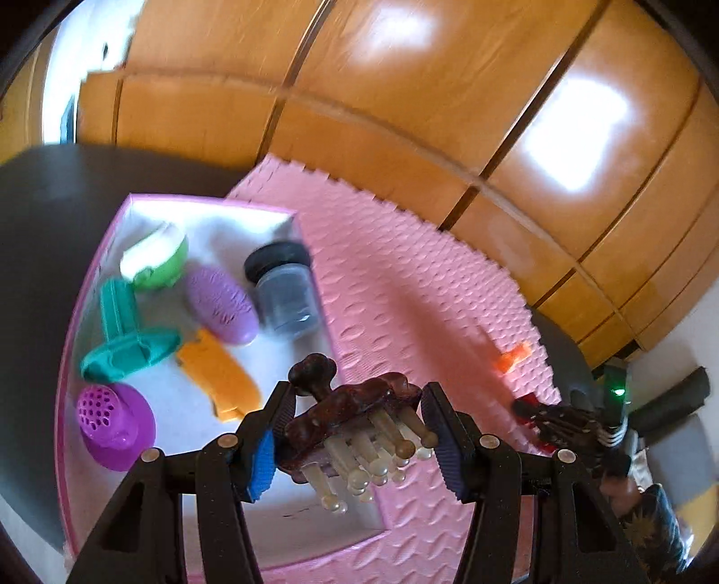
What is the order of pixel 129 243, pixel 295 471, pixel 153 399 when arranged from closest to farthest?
pixel 295 471 → pixel 153 399 → pixel 129 243

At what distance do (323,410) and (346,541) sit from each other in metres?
0.120

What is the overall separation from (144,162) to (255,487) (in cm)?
53.5

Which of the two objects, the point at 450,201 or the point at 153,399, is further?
the point at 450,201

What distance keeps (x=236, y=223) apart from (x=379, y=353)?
7.72 inches

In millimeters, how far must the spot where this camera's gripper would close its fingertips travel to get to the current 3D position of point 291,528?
109

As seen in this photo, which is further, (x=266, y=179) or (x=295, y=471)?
(x=266, y=179)

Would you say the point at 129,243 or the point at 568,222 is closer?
the point at 129,243

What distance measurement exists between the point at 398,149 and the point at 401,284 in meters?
0.253

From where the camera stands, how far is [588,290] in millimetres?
612

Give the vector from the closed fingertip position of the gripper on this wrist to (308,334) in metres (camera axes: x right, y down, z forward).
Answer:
(-0.039, -0.018, 0.084)

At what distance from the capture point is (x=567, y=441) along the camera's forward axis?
7.62 inches

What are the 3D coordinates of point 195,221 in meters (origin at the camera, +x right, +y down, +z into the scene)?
(-0.164, -0.093, 0.234)

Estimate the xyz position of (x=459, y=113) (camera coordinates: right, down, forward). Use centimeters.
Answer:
(16.8, -33.1, 34.7)

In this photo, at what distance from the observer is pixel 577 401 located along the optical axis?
0.469 meters

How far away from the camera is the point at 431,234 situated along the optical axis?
48.8 centimetres

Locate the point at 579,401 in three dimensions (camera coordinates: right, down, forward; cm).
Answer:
(52.8, 20.9, 47.5)

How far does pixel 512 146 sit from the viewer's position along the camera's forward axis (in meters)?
0.375

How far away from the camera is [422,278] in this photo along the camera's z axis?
37.6cm

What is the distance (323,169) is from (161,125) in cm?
35.2

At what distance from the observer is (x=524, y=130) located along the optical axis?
34.6 cm

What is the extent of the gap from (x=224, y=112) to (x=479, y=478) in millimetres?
556

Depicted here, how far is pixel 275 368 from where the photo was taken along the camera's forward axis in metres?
0.198

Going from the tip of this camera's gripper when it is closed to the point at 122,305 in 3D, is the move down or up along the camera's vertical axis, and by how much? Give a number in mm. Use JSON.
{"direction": "up", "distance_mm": 40}

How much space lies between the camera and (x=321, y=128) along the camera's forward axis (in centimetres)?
38.6

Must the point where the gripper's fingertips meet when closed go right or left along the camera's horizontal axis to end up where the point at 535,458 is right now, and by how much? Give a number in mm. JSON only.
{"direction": "right", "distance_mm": 55}

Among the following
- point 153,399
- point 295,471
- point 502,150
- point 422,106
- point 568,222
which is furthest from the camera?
point 568,222
